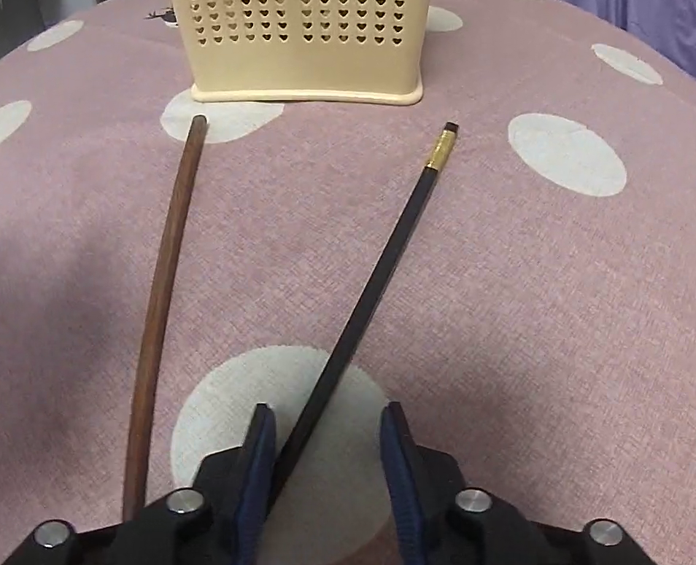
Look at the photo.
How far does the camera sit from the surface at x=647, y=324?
The surface at x=647, y=324 sits about 15.1 centimetres away.

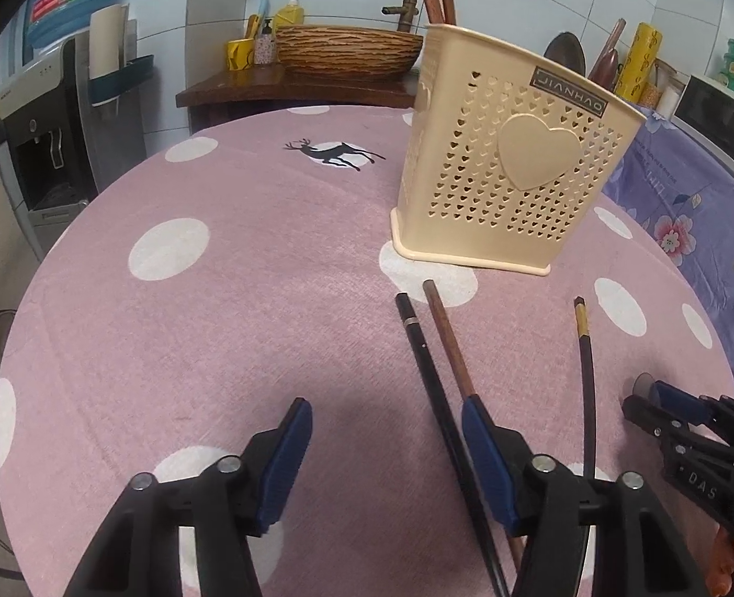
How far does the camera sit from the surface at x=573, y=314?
The surface at x=573, y=314 sits about 21.2 centimetres away.

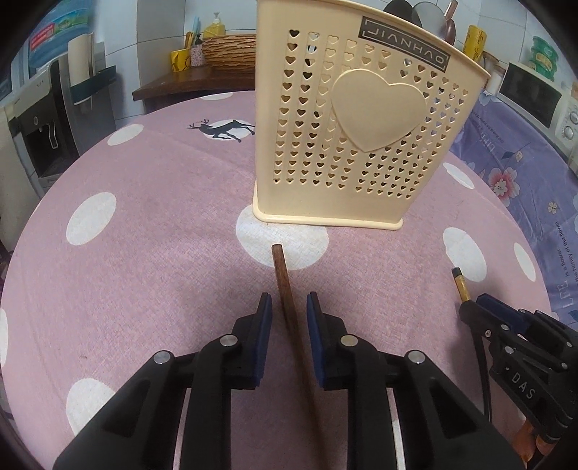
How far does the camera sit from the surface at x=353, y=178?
The surface at x=353, y=178 sits about 14.1 centimetres away.

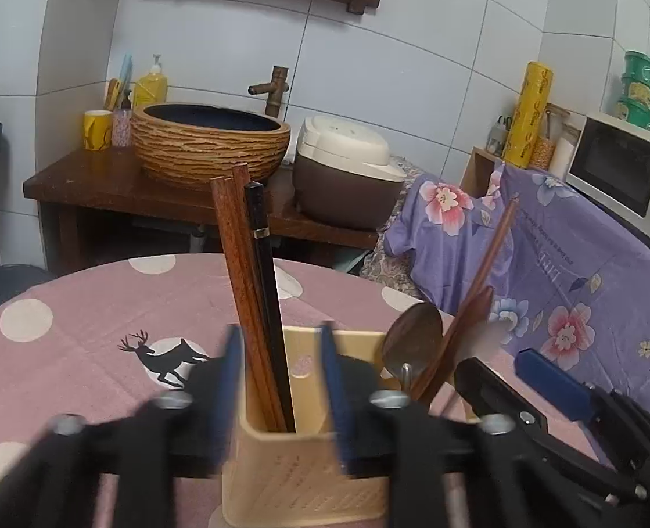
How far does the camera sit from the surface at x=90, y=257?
The surface at x=90, y=257 sits about 74.0 centimetres away.

